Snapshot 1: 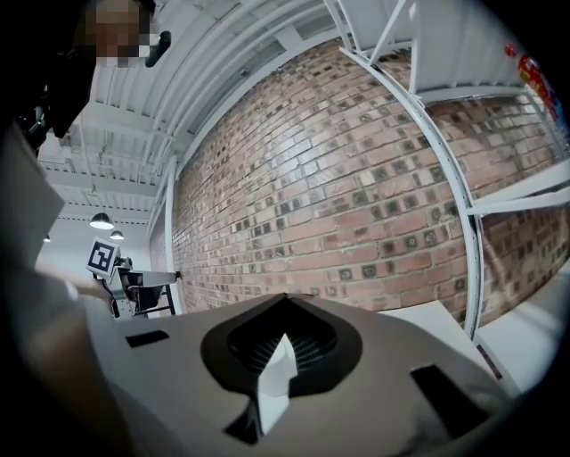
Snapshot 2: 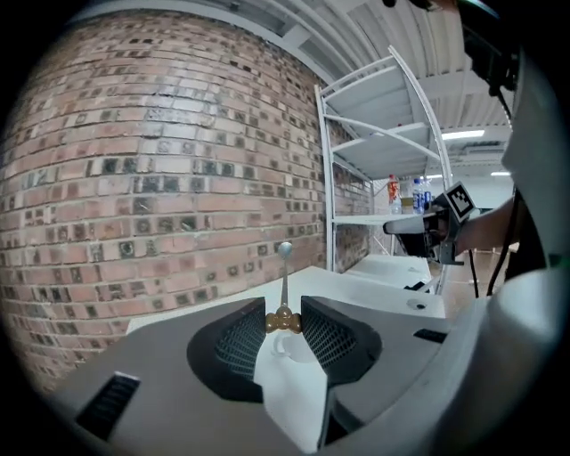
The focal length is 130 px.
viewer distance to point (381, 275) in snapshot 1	37.0 cm.
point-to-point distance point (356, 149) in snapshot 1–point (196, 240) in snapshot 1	134.8 cm.
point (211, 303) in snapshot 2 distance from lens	38.5 cm.
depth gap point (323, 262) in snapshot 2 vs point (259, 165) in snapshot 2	30.1 cm.
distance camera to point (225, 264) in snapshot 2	43.9 cm.
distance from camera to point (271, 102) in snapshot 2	53.5 cm.
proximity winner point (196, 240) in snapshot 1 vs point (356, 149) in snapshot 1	Point (356, 149) in snapshot 1.
